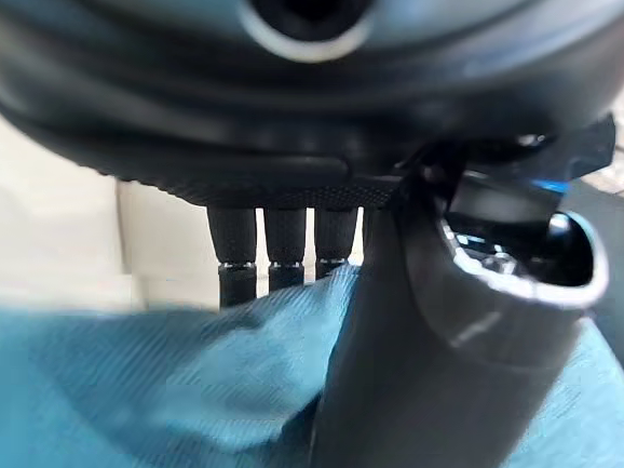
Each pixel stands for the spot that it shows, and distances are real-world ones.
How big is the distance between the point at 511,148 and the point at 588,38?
19mm

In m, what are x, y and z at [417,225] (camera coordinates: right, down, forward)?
(0.020, -0.002, 0.061)

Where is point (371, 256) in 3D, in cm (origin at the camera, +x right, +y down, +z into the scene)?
(1.3, 0.5, 7.2)

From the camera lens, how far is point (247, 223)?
0.385 feet

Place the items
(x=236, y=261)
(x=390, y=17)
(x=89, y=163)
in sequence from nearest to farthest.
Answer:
(x=390, y=17) < (x=89, y=163) < (x=236, y=261)

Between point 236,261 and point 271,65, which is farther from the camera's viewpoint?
point 236,261

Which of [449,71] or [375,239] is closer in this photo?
[449,71]

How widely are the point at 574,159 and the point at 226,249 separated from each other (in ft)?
0.353

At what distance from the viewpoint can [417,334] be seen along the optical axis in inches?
2.37

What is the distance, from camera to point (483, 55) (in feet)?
0.152

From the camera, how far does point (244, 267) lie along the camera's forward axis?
0.446 feet

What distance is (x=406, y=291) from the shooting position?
0.061 m

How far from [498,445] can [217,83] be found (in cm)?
8.6

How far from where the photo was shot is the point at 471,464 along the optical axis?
0.067 meters

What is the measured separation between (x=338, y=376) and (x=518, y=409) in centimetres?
3.8

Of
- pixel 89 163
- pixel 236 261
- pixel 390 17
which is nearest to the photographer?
pixel 390 17

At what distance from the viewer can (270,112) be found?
5.5 cm

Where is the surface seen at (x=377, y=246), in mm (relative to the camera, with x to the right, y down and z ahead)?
(14, 3, 70)

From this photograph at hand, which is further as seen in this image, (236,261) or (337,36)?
(236,261)

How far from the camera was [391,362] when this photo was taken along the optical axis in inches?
2.57

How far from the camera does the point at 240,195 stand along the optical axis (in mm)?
83

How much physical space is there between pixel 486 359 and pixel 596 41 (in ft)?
0.167

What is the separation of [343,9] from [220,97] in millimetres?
22
